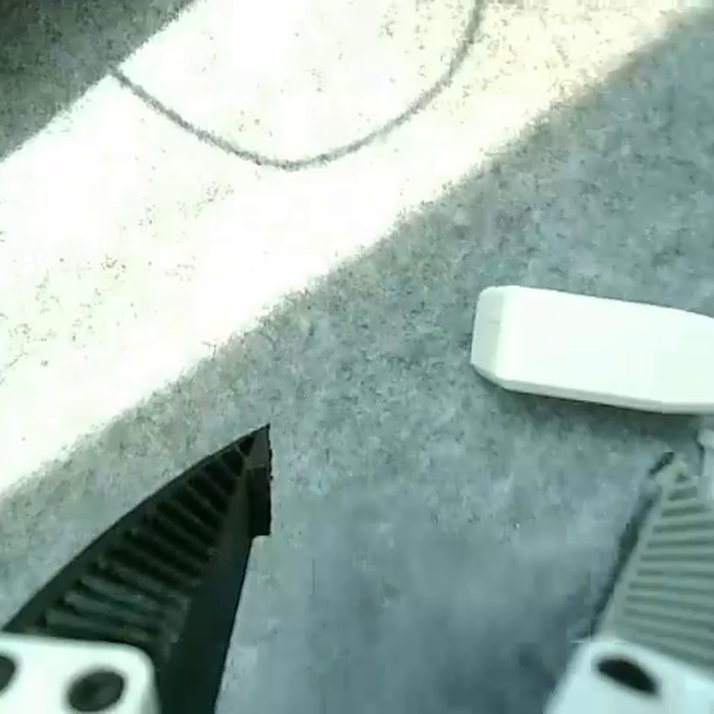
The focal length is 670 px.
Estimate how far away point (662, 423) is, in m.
0.16
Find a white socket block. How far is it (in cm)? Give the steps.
Position in the image: (610, 350)
Edges: (614, 405), (635, 303)
Span in the image = sqrt((635 - 614)**2 + (405 - 303)**2) = 104 px
Real span ~ 2.1 cm
Depth = focal length * real span / span in the image = 670 * 2.1 / 104 = 13.5 cm
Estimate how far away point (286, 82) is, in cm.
17.6
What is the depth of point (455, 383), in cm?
16.7
